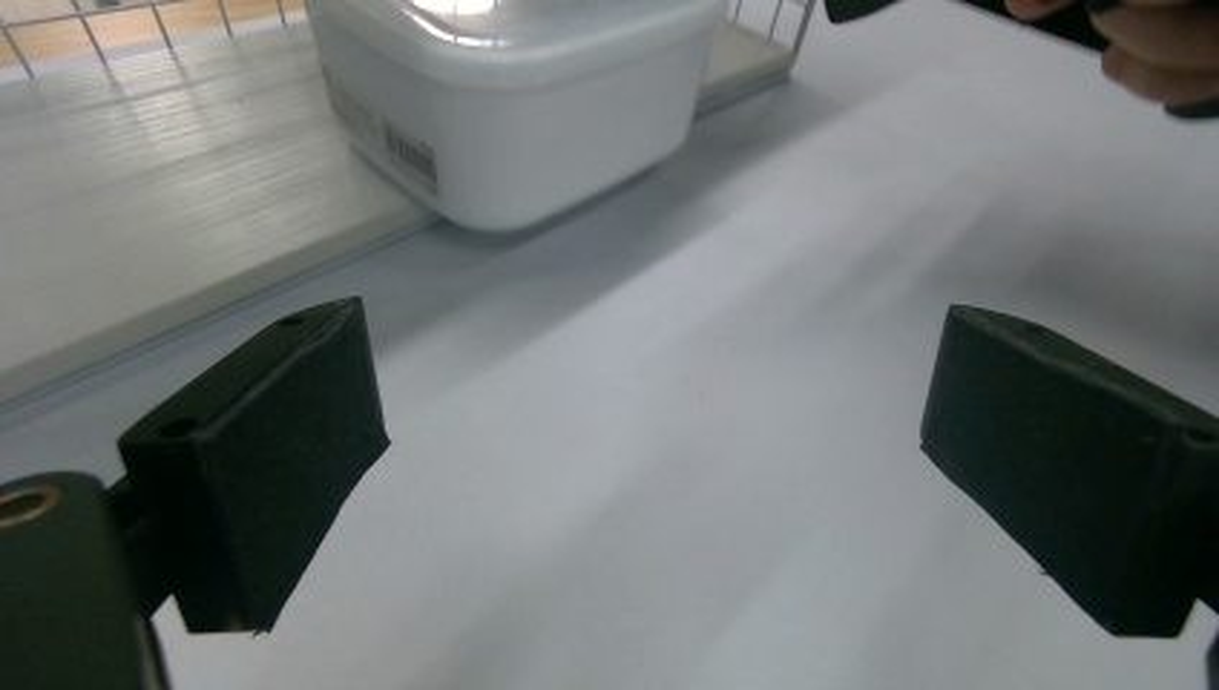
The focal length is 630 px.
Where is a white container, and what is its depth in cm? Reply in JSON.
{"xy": [510, 102], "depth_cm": 17.3}
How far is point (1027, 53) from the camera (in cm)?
42.2
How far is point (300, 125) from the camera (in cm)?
24.1
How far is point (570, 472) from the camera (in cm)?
17.2
